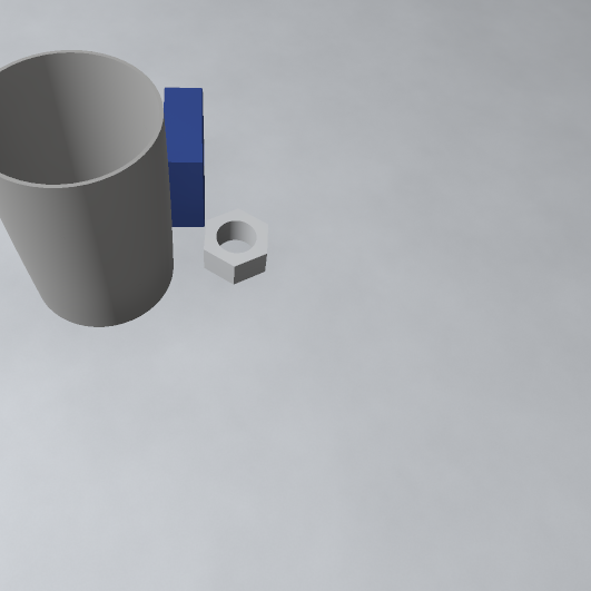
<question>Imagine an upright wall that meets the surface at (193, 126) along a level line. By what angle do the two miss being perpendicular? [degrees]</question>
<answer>0°</answer>
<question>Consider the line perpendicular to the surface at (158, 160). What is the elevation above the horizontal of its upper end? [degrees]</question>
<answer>0°</answer>
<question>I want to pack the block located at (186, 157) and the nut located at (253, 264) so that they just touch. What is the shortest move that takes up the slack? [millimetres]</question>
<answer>10mm</answer>
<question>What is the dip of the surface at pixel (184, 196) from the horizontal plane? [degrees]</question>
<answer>90°</answer>
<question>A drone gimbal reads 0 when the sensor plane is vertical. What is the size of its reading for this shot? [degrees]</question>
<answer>58°</answer>
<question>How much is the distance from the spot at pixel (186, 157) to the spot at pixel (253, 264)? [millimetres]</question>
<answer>75mm</answer>
